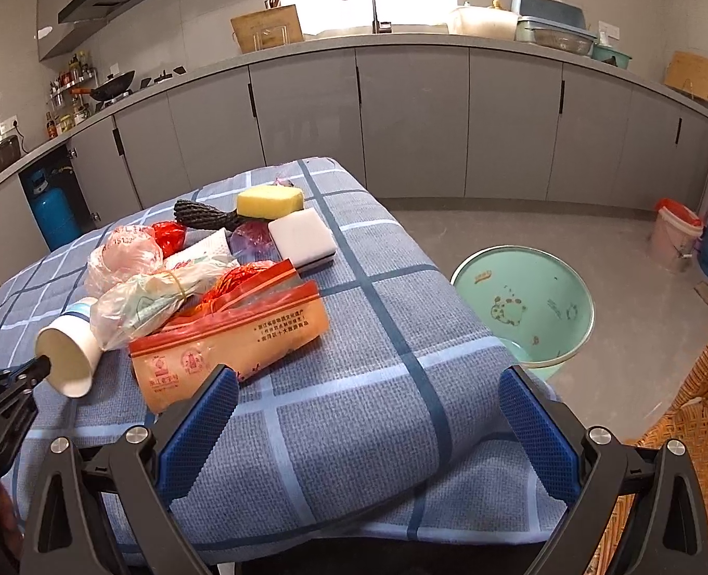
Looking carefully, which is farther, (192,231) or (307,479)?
(192,231)

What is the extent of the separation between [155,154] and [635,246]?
2344 mm

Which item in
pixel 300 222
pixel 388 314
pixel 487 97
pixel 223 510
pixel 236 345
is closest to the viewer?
pixel 223 510

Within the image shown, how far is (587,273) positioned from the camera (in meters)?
0.98

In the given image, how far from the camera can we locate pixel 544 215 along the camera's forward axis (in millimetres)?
1286

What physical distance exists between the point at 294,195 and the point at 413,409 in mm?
253

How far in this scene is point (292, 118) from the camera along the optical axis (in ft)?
3.73

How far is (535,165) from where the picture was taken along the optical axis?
3.762 ft

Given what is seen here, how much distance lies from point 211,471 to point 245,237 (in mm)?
245

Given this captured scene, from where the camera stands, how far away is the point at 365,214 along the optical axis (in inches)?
15.83

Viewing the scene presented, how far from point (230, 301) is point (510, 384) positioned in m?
0.20

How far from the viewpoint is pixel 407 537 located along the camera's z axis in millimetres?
216

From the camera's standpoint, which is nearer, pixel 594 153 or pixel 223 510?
pixel 223 510

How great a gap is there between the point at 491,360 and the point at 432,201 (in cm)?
122.3

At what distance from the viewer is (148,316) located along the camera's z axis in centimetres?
21.0

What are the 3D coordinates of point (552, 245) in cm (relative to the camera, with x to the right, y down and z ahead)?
(80.6, -16.7, 112.2)

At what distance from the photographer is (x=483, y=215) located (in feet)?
4.31

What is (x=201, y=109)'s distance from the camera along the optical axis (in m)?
1.11

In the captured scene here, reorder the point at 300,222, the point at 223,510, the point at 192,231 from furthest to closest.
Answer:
1. the point at 192,231
2. the point at 300,222
3. the point at 223,510

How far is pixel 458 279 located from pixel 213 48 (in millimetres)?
1888

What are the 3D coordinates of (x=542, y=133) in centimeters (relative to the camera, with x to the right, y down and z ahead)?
(77.3, -63.5, 104.7)

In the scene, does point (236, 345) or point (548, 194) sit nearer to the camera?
point (236, 345)

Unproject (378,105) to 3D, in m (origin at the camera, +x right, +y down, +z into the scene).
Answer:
(0.088, -0.691, 1.081)
